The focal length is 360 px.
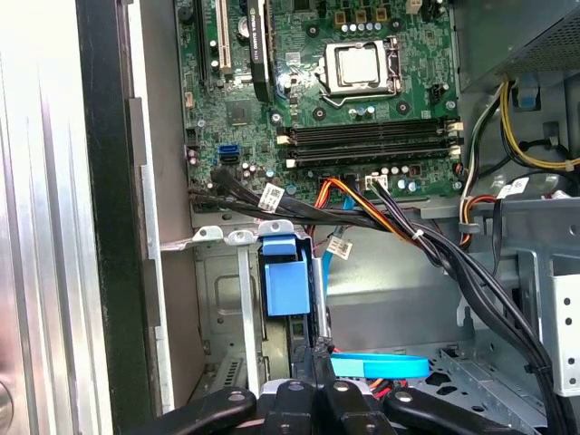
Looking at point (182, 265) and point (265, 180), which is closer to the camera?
point (182, 265)

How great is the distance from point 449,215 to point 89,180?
0.951 ft

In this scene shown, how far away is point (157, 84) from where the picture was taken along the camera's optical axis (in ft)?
0.813

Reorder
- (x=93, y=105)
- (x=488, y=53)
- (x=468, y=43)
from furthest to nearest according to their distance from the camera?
1. (x=468, y=43)
2. (x=488, y=53)
3. (x=93, y=105)

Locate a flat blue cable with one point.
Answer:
(376, 367)

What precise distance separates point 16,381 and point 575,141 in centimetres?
56.6

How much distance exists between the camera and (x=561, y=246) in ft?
0.695

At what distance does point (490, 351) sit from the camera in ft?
0.997

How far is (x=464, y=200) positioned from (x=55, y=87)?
15.19 inches

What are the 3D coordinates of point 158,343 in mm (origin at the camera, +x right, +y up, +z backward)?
(-62, -57, -168)

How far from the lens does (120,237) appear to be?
16.0 centimetres

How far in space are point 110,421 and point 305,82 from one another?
0.282 meters

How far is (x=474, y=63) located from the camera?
30.6 cm

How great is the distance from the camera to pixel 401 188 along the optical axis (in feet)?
1.043

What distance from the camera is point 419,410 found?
0.326ft

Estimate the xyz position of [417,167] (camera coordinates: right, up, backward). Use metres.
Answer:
(0.112, 0.048, -0.315)

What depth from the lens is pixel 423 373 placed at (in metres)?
0.190

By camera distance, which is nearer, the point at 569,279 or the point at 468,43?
the point at 569,279
